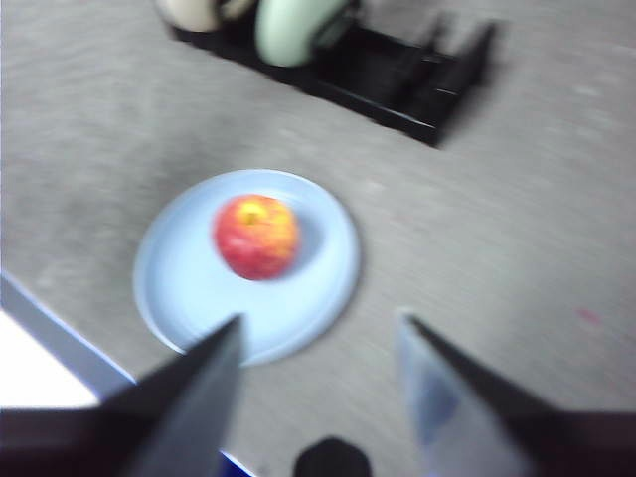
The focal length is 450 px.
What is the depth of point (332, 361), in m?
0.386
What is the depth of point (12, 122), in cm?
56.8
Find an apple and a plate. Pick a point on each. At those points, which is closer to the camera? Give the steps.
Apple: pixel (256, 236), depth ≈ 35.4 cm
Plate: pixel (318, 278), depth ≈ 41.7 cm
Depths: 35.4 < 41.7
Closer: apple
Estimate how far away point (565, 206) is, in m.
0.433
